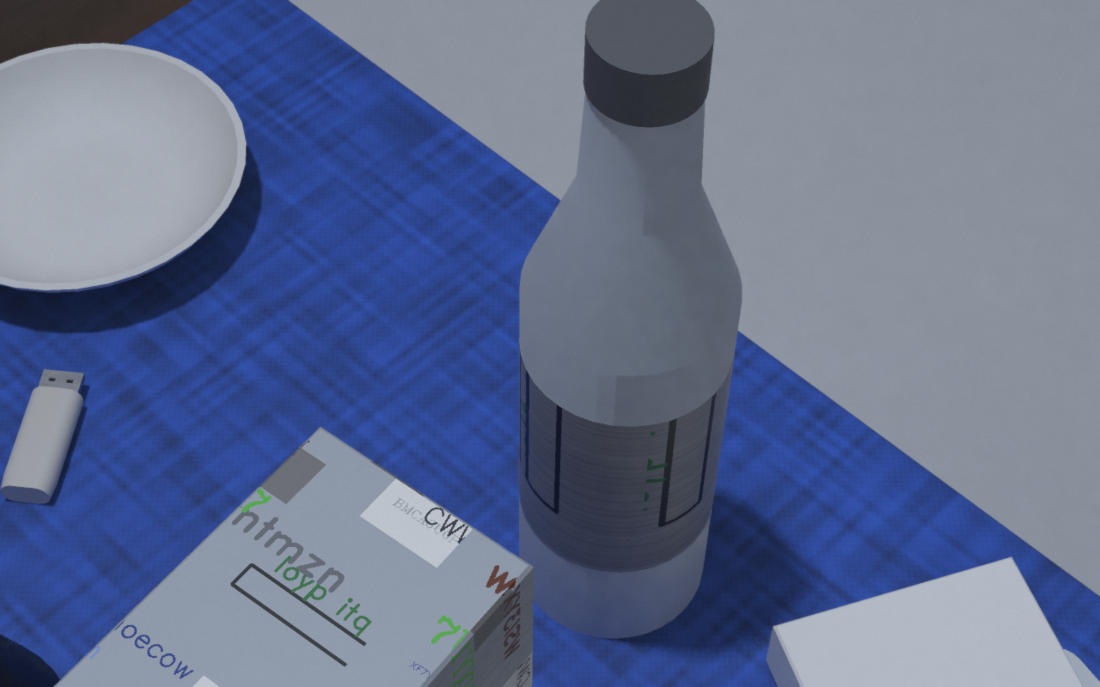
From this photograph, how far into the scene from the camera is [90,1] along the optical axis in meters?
0.79

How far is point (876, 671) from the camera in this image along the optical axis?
0.58 meters

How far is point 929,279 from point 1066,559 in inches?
12.52

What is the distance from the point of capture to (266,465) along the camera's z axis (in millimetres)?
650

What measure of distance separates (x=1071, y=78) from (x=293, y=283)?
146.5cm

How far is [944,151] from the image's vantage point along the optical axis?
1.93 m

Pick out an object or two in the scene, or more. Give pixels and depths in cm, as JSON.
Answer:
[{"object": "plug", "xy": [44, 438], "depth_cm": 64.3}]

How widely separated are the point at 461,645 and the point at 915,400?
141.3cm

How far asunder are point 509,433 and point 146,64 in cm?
21.1

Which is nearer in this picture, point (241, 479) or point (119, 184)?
point (241, 479)

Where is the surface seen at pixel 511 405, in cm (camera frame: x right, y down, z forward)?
(-1.3, 2.1, 66.7)

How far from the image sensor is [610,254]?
0.48 metres

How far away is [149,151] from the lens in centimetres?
73.3

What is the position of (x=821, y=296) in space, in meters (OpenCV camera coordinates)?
(0.255, -0.044, 1.813)

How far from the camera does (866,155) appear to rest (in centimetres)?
192.6

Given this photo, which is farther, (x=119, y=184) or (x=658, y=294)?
(x=119, y=184)

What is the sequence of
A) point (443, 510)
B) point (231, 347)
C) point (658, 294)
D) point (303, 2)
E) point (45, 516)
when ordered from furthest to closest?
point (303, 2) > point (231, 347) > point (45, 516) > point (658, 294) > point (443, 510)

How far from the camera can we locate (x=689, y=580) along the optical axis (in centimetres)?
60.5
